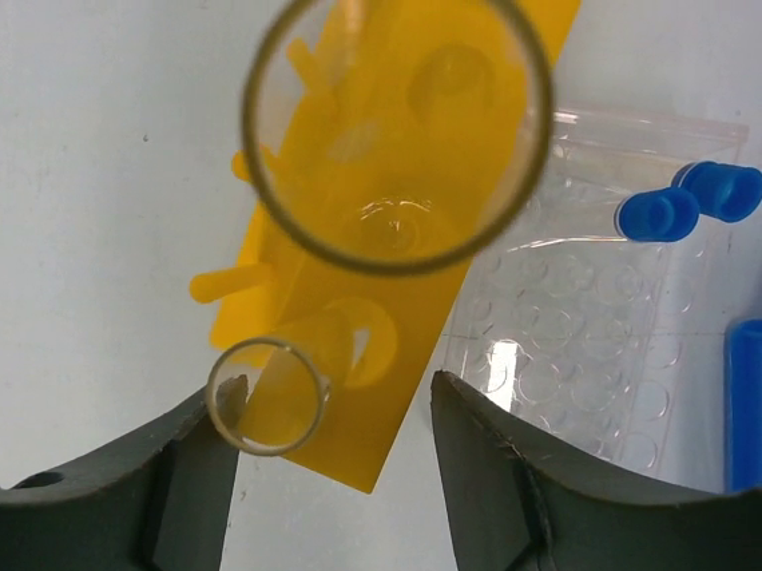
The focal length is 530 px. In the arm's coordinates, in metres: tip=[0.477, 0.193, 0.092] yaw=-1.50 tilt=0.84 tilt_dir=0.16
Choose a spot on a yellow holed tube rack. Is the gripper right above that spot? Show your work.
Yellow holed tube rack: at (350, 455)
Where the gripper would land: (336, 383)
Error right in the picture ≈ 0.006 m
Error up in the picture ≈ -0.015 m
Picture right, in the arm's axes = (cos(yaw), sin(yaw)) = (cos(-1.50), sin(-1.50)) = (0.071, -0.997)
Picture up, in the arm's axes = (-sin(yaw), cos(yaw)) = (0.997, 0.071)
Move = error right · picture right + error up · picture up = 0.006 · (0.071, -0.997) + (-0.015) · (0.997, 0.071) = (-0.015, -0.007) m
Goal = tip + move = (0.477, 0.193) + (-0.015, -0.007) = (0.462, 0.186) m
Distance to move = √((-0.015)² + (-0.007)²) = 0.017 m
Lined up (within 0.02 m)? 0.017 < 0.02, so yes
